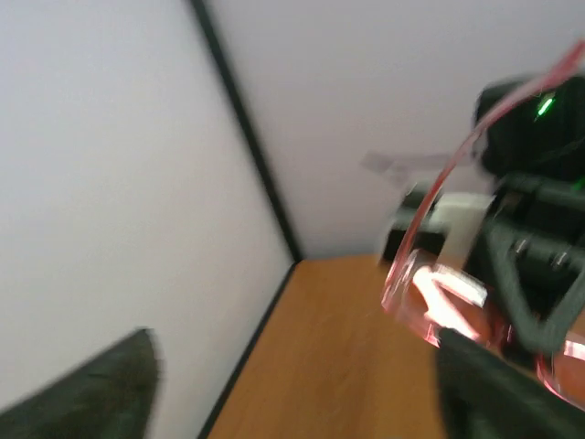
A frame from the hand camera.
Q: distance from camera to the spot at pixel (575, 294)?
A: 19.1 cm
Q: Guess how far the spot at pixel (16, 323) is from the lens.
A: 36.4 cm
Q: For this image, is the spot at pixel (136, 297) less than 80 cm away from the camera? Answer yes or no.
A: yes
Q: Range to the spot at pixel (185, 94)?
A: 65.8 cm
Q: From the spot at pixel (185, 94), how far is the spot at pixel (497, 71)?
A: 56.1 cm
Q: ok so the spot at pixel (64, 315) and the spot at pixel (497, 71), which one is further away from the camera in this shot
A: the spot at pixel (497, 71)
